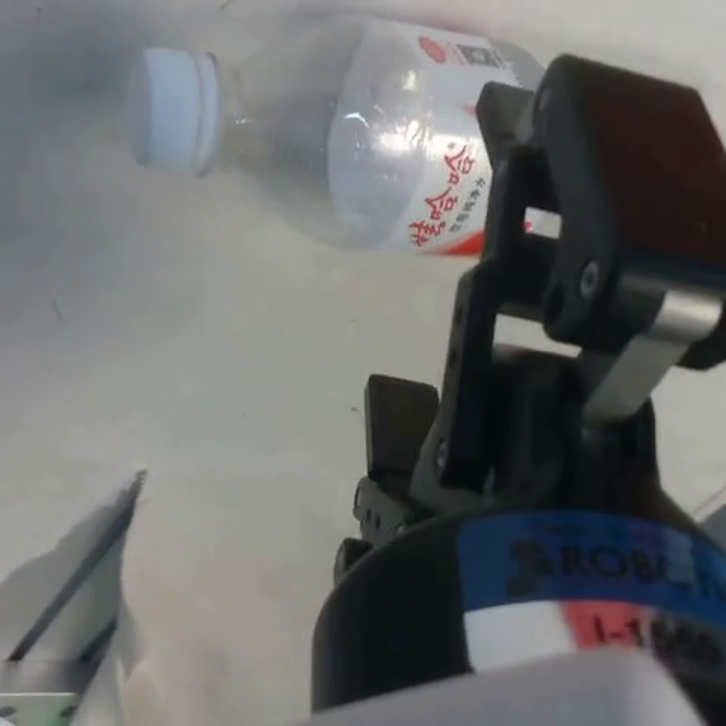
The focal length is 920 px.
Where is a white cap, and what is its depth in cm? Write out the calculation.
Position in the image: (176, 86)
Endpoints: (174, 50), (174, 170)
Apparent size = 170 − 50 = 120 px
Actual size ≈ 3.1 cm
Depth = focal length × actual size ÷ apparent size = 920 × 3.1 ÷ 120 = 23.8 cm
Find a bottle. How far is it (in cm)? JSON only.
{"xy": [347, 120], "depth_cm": 25.3}
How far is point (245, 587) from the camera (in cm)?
52.5
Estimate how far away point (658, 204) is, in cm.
14.1
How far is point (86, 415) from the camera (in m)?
0.382
